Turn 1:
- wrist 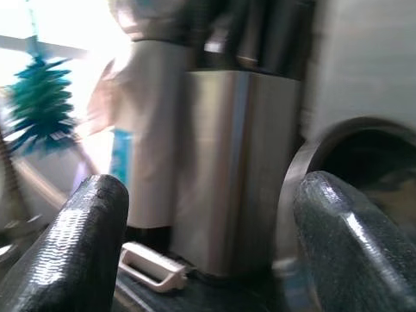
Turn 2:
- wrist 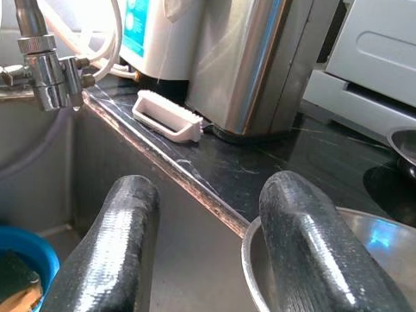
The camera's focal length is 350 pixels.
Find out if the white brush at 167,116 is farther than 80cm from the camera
No
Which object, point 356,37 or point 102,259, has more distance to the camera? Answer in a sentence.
My answer is point 356,37.
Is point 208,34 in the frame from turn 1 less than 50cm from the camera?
Yes
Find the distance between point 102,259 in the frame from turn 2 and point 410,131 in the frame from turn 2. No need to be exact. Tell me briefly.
Somewhere around 45cm.
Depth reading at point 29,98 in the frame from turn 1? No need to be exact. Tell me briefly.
Maybe 28cm.
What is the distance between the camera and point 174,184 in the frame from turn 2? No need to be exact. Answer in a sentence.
It's 30cm away.
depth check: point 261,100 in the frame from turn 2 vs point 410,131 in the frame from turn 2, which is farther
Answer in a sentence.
That's point 410,131 in the frame from turn 2.
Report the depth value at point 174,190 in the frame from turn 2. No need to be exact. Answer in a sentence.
I'd estimate 30cm.
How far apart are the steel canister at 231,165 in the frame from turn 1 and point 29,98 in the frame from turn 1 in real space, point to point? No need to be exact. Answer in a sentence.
I get 20cm.
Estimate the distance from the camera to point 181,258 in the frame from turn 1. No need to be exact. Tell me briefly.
Somewhere near 39cm.
